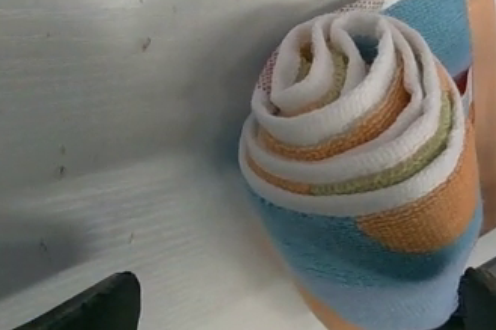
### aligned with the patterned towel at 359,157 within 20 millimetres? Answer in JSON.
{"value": false}

